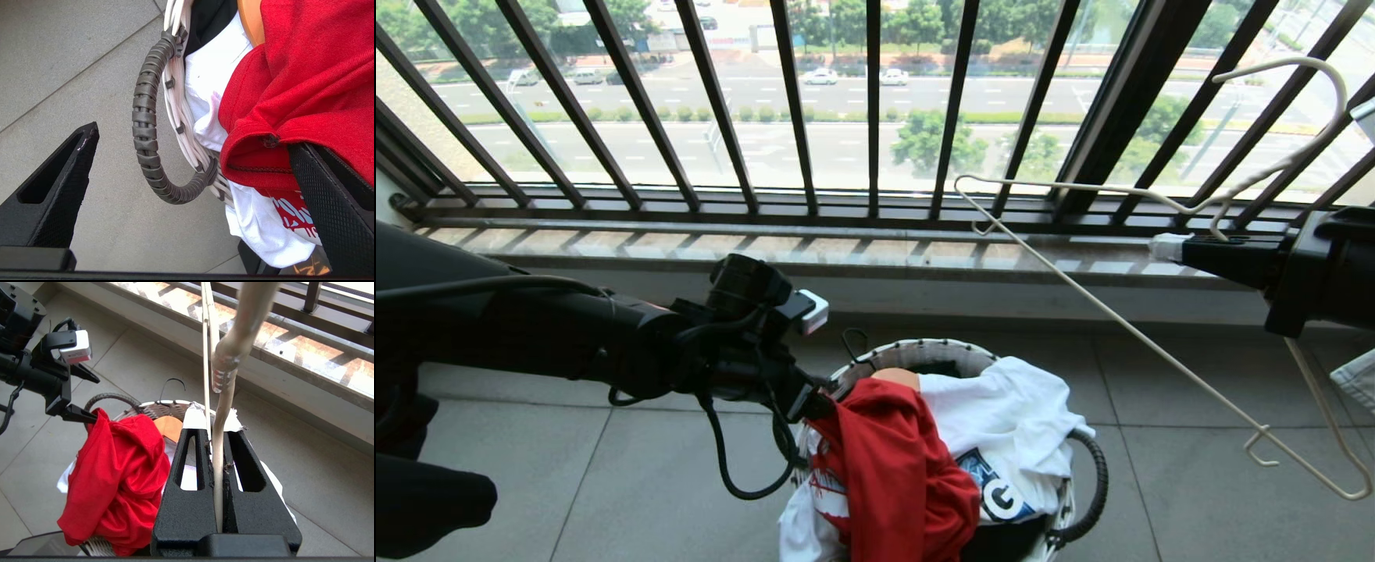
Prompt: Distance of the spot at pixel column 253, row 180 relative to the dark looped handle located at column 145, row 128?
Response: 6.9 centimetres.

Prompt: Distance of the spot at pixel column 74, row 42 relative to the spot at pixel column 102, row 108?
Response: 13.7 centimetres.

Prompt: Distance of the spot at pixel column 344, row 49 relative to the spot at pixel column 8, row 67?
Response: 55.3 centimetres.

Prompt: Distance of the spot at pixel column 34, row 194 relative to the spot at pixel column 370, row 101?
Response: 15.5 centimetres.

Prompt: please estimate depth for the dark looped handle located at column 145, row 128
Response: 14.4 centimetres.

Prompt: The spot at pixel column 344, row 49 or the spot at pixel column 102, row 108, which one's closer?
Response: The spot at pixel column 344, row 49.

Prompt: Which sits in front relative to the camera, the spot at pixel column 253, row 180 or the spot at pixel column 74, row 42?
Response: The spot at pixel column 253, row 180.

